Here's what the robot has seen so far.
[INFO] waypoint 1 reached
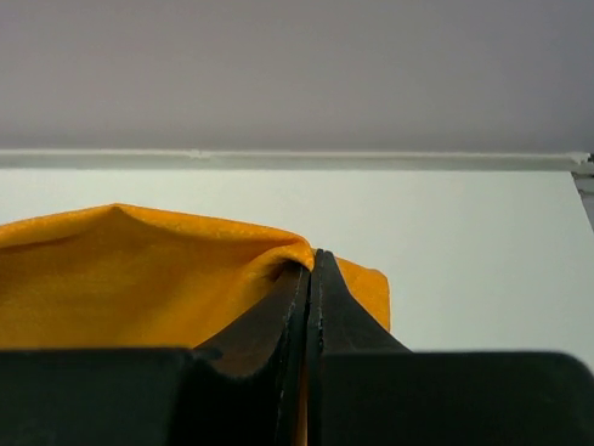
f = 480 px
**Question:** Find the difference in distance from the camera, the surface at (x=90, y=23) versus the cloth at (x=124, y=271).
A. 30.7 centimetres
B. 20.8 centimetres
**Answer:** A. 30.7 centimetres

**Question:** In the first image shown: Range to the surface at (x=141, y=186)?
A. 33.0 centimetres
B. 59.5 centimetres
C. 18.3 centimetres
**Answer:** B. 59.5 centimetres

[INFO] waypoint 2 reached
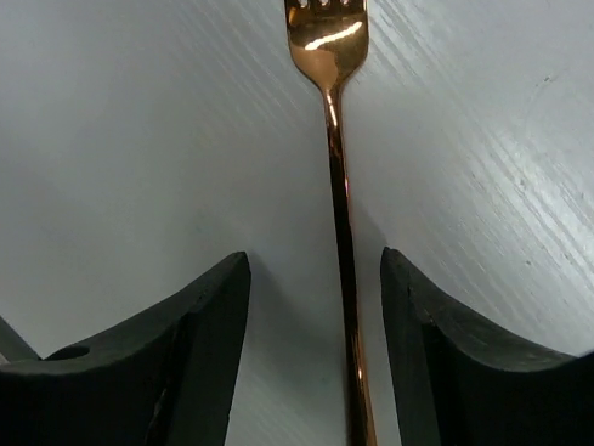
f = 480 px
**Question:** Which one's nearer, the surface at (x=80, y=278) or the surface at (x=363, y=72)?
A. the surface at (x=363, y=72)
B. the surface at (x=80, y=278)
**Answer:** A. the surface at (x=363, y=72)

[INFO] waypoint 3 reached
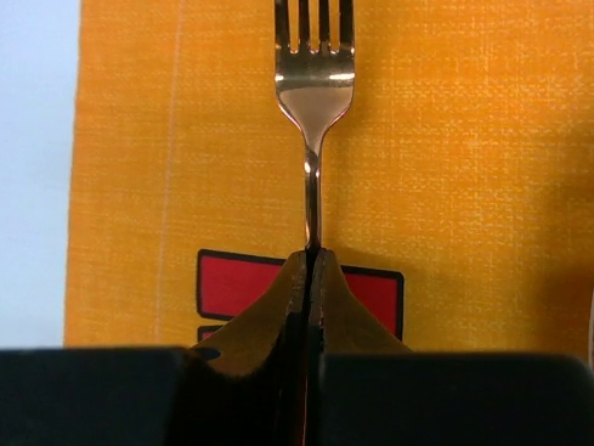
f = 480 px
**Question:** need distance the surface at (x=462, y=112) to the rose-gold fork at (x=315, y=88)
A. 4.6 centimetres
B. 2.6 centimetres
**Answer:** A. 4.6 centimetres

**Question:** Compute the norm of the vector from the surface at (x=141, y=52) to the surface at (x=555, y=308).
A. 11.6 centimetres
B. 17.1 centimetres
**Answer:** B. 17.1 centimetres

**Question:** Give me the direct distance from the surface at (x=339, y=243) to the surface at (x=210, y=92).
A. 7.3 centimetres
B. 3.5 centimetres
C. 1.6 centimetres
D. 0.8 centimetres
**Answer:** A. 7.3 centimetres

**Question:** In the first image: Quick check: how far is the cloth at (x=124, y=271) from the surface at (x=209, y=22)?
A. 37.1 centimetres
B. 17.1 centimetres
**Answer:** A. 37.1 centimetres

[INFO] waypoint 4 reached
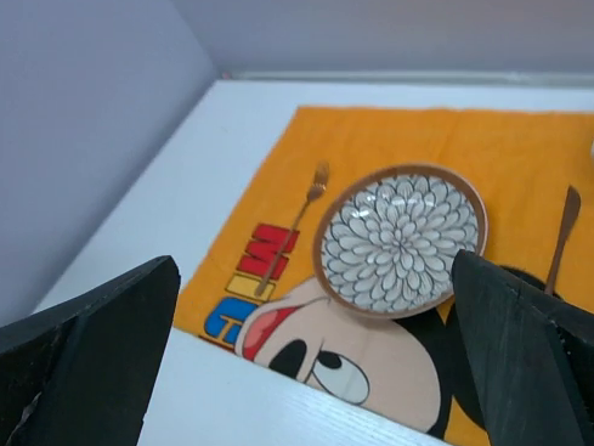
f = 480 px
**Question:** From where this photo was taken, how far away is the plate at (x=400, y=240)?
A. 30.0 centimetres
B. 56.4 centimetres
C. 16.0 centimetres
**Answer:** B. 56.4 centimetres

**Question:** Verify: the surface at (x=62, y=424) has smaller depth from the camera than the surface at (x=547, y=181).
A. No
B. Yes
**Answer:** B. Yes

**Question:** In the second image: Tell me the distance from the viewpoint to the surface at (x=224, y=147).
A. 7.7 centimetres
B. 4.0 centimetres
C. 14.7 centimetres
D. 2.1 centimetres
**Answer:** C. 14.7 centimetres

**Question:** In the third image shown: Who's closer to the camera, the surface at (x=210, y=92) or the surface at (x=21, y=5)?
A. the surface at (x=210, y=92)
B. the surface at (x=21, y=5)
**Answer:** A. the surface at (x=210, y=92)

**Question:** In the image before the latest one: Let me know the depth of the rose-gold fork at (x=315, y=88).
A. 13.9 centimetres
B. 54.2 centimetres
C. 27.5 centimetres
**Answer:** A. 13.9 centimetres

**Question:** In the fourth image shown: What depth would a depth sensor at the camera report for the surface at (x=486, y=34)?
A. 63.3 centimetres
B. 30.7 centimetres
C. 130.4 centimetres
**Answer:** A. 63.3 centimetres

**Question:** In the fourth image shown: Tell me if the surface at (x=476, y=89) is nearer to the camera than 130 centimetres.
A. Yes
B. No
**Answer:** A. Yes

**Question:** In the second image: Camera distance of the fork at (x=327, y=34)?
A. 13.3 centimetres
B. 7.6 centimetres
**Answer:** A. 13.3 centimetres

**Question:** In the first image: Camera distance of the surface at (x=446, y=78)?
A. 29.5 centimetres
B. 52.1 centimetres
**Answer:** B. 52.1 centimetres

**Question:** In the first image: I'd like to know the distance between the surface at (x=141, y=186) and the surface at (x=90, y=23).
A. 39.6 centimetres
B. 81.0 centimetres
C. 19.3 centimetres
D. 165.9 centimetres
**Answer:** C. 19.3 centimetres

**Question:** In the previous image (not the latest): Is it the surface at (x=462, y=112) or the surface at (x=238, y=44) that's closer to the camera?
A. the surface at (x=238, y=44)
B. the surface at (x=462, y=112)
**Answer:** B. the surface at (x=462, y=112)

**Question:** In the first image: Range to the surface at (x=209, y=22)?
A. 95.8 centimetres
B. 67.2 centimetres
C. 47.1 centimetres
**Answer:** C. 47.1 centimetres

